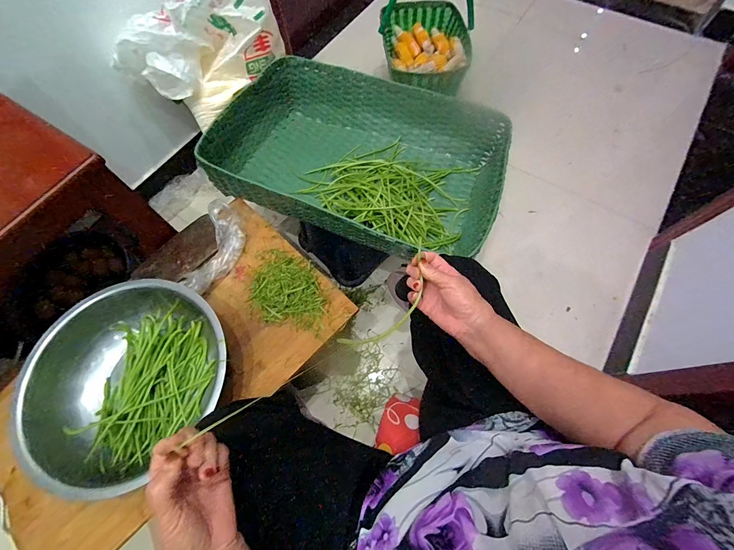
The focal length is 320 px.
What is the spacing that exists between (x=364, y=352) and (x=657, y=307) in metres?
0.717

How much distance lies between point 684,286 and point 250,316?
95.0 centimetres

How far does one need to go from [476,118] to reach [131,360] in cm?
92.8

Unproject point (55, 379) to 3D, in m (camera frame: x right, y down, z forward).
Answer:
(-0.526, 0.176, 0.541)

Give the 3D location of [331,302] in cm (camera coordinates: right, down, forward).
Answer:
(-7.3, 5.8, 65.9)

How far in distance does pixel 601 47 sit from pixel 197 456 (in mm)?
1760

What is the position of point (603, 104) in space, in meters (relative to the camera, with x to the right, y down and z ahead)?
(0.963, -0.696, 1.305)

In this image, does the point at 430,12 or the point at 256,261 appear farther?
the point at 430,12

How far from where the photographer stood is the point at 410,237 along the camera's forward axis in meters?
0.736

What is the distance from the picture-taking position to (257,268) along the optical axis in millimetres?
698

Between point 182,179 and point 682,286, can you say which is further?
point 182,179

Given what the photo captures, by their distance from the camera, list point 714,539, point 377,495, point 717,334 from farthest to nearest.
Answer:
point 717,334
point 377,495
point 714,539

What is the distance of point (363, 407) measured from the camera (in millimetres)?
819

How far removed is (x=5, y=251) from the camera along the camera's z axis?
73.1cm

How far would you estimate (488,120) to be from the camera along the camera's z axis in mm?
784

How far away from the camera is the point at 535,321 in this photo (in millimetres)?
929

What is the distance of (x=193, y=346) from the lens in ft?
2.024

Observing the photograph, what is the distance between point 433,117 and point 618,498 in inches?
32.94

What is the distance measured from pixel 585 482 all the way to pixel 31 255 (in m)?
1.119

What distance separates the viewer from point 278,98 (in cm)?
89.0

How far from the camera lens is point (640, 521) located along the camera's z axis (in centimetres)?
21.2

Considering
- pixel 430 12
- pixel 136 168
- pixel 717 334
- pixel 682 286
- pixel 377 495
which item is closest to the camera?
pixel 377 495

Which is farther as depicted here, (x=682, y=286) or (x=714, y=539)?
(x=682, y=286)
